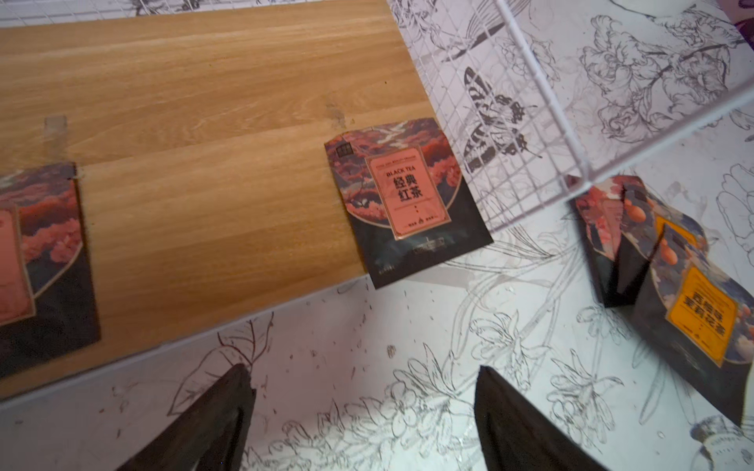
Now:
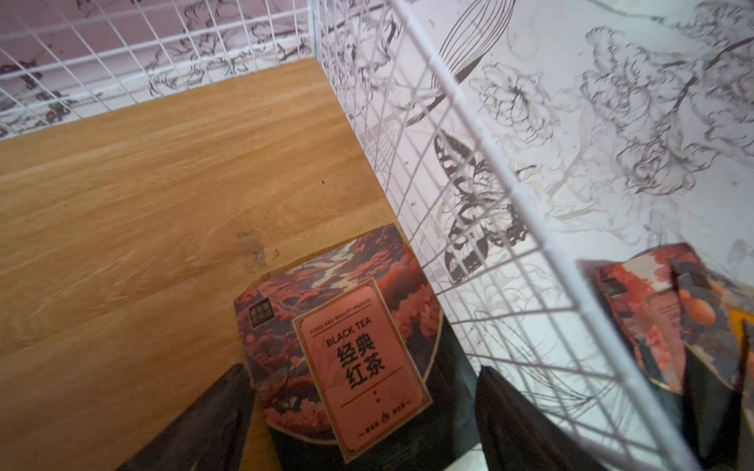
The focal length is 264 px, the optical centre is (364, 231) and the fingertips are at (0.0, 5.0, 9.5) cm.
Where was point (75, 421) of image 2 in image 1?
[226, 191]
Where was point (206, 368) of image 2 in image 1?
[306, 178]
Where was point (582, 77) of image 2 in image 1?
[582, 50]
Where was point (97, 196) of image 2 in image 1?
[231, 63]
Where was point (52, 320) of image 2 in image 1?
[206, 133]
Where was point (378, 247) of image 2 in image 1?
[422, 128]
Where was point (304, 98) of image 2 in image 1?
[374, 24]
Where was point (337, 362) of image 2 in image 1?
[393, 185]
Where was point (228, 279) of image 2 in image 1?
[320, 130]
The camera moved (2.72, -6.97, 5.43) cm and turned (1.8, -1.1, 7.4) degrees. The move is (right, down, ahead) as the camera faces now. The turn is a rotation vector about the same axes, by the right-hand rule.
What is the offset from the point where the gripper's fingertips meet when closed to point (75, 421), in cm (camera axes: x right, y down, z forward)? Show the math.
Same point in image 1: (226, 191)
Lens distortion: small
Without the rotation = (226, 191) rotated by (-1.8, 1.1, -7.4) degrees = (229, 217)
Shift in y = 217 − 421 = -204 px
Pixels from centre = 217 − 231 = -14 px
Depth = (focal length × move down − pixels from centre × move ahead) / shift = (264 × (-6.97) − (-14) × 5.43) / (-204) = (-1840.08 − (-76.02)) / (-204) = -1764.06 / (-204) = 8.6 cm
Right of the camera ≈ -9.5 cm
Down from the camera ≈ 5.9 cm
From the fingertips = (right, down, depth) − fingertips = (-9.5, 5.9, 8.6) − (0.0, 5.0, 9.5) = (-9.5, 0.9, -0.9) cm
Between the fingers? no
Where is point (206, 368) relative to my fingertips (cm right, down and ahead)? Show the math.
Same point in image 1: (306, 178)
Lens distortion: small, but non-square pixels can throw off triangulation
Depth ≈ 10.3 cm
Right of the camera ≈ -6.2 cm
Down from the camera ≈ 5.0 cm
From the fingertips = (right, down, depth) − fingertips = (-6.2, 5.0, 10.3) − (0.0, 5.0, 9.5) = (-6.2, 0.0, 0.8) cm
Between the fingers? no
